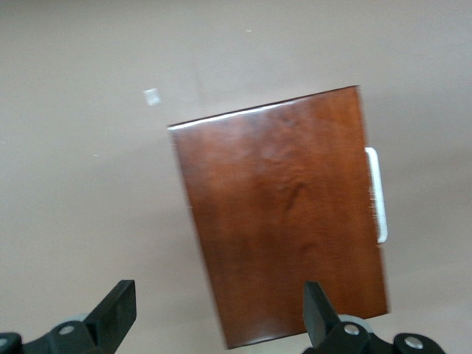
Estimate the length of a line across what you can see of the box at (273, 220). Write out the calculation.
True size: about 24.9 cm
Edge pixels: (198, 237), (371, 199)
Apparent size = sqrt((371 - 198)^2 + (237 - 199)^2) = 177 px
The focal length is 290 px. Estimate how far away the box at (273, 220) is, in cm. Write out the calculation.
Distance = focal length * true size / apparent size = 290 * 24.9 / 177 = 40.8 cm
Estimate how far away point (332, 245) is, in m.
0.409
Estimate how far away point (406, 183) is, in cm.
61.6
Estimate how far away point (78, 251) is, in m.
0.613
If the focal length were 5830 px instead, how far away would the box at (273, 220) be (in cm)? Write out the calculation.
Distance = focal length * true size / apparent size = 5830 * 24.9 / 177 = 820.2 cm
